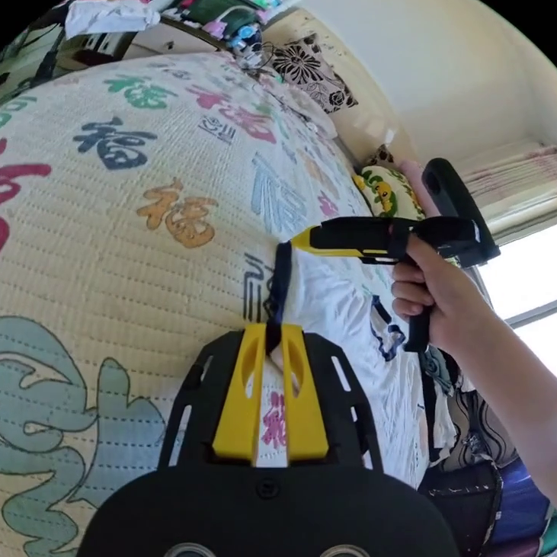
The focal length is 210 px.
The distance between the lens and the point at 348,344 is 25.3 centimetres.
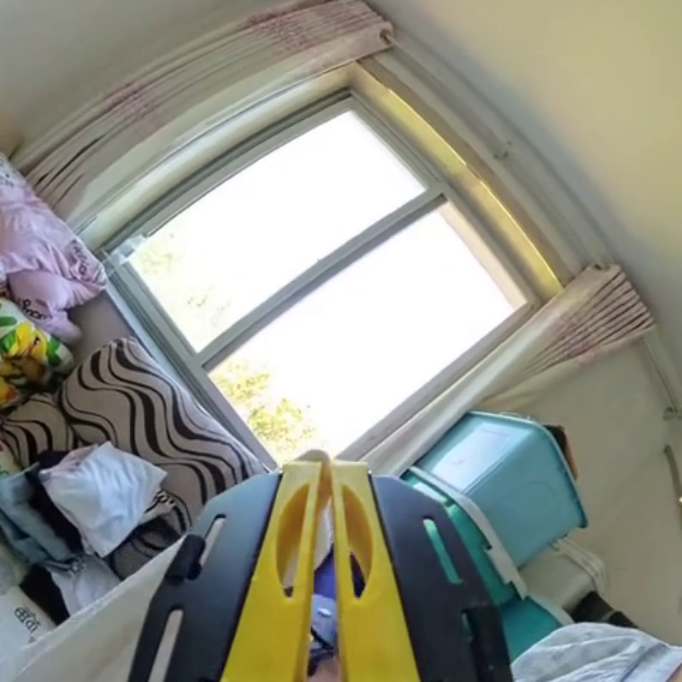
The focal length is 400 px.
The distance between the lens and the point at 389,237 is 167.3 centimetres.
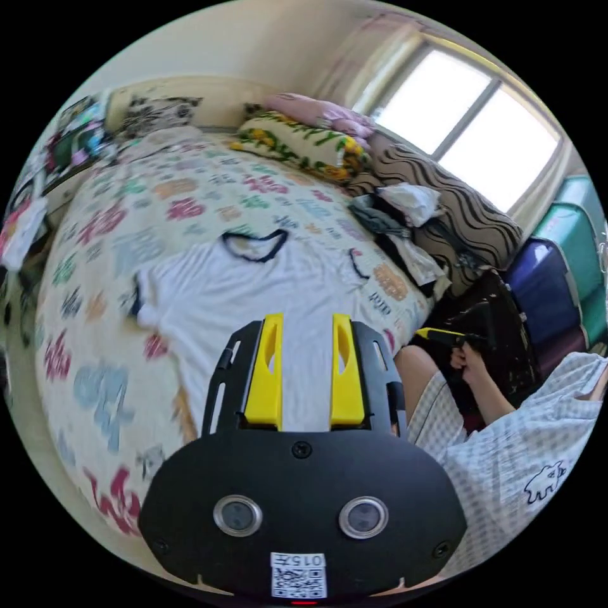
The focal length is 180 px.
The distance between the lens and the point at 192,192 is 43.2 centimetres.
